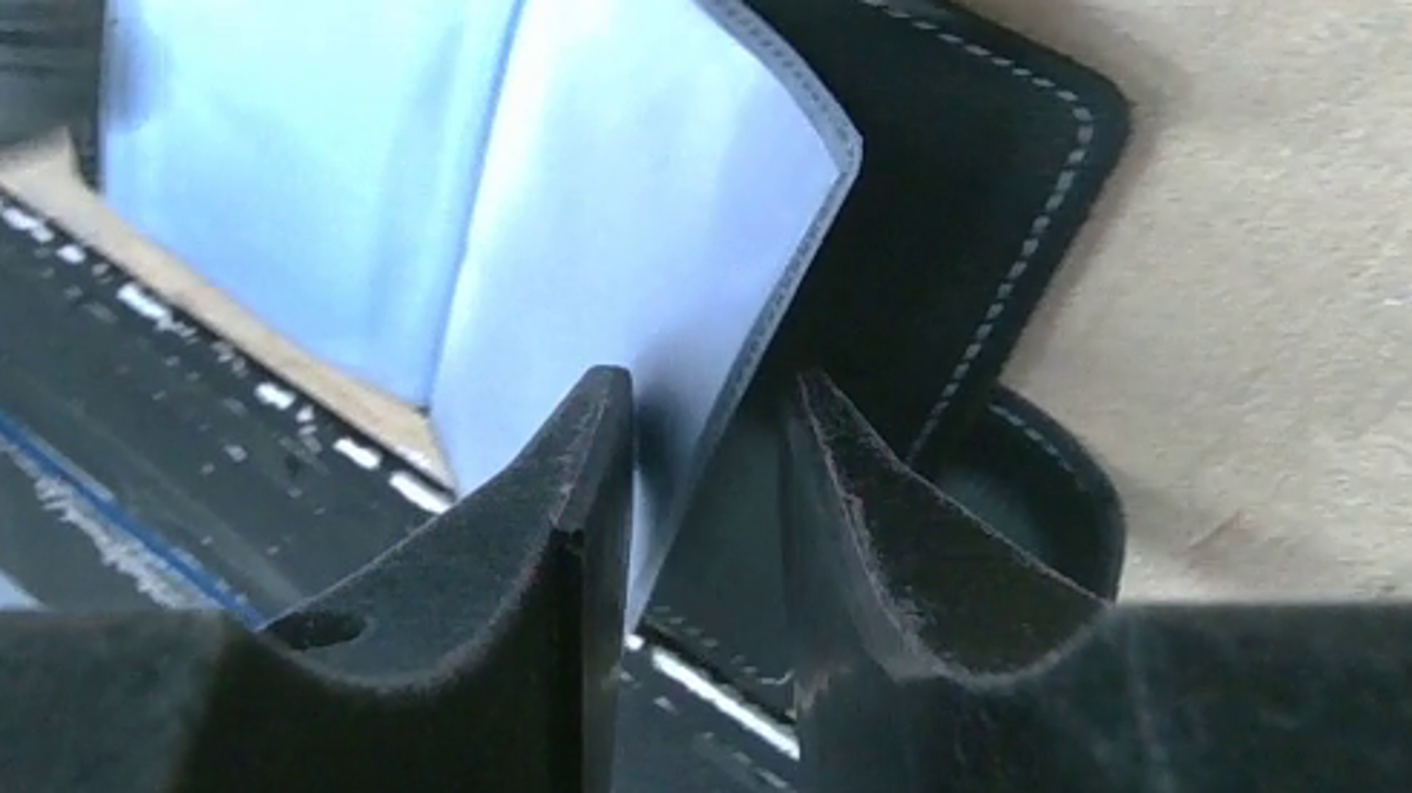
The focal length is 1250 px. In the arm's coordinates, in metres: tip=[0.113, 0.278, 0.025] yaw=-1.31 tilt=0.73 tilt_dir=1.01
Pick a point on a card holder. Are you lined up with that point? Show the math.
Card holder: pixel (309, 99)
Where the gripper would land if it went straight down: (724, 372)
Error right in the image ≈ -0.072 m
Error up in the image ≈ 0.024 m
Image right, in the arm's axes = (cos(yaw), sin(yaw)) = (cos(-1.31), sin(-1.31)) = (0.258, -0.966)
Image up, in the arm's axes = (-sin(yaw), cos(yaw)) = (0.966, 0.258)
Move = error right · image right + error up · image up = -0.072 · (0.258, -0.966) + 0.024 · (0.966, 0.258) = (0.005, 0.076) m
Target = tip + move = (0.113, 0.278) + (0.005, 0.076) = (0.118, 0.354) m
Length of the move = √(0.005² + 0.076²) = 0.076 m
Lined up (within 0.02 m)? 0.076 ≥ 0.02, so no
